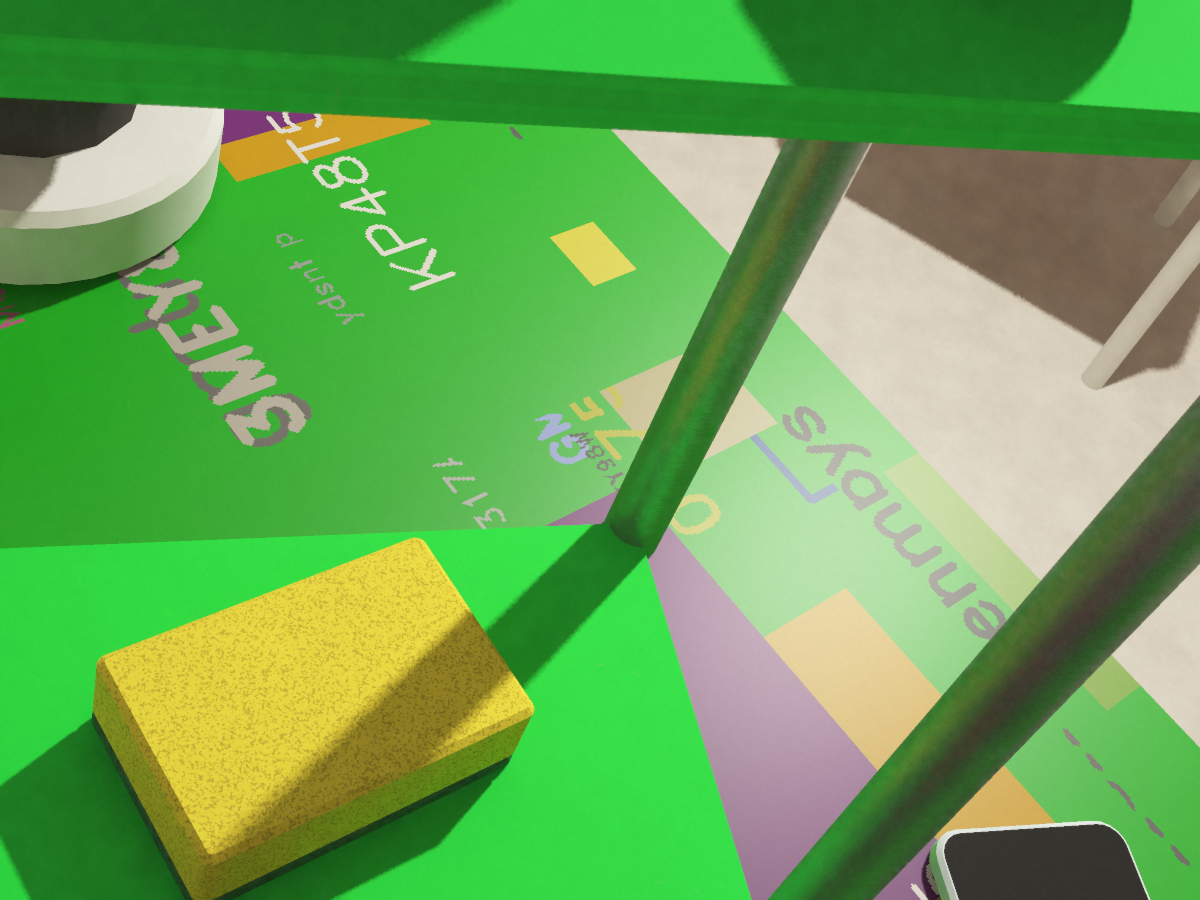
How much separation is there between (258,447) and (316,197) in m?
0.13

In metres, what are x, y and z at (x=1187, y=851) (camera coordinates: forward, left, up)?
(0.556, -0.199, -0.136)

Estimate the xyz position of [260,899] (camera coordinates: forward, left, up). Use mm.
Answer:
(448, 93, -123)

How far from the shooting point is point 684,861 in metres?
0.49

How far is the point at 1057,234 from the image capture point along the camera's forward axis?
2130mm

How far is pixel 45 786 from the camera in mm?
451

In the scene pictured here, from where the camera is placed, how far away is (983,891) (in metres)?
0.51

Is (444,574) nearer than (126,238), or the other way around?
(444,574)

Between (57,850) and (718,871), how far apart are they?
18.9cm

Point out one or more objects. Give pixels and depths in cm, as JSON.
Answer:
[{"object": "sponge", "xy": [306, 718], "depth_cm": 44.8}]

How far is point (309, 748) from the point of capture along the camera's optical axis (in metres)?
0.44

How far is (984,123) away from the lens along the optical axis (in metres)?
0.21

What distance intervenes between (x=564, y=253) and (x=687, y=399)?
166mm

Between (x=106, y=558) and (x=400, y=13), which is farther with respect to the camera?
(x=106, y=558)

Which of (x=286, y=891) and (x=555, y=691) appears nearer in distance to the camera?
(x=286, y=891)

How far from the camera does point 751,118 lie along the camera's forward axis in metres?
0.20

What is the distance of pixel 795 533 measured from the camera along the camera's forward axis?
0.60 metres

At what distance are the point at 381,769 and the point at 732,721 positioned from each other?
13.8 centimetres
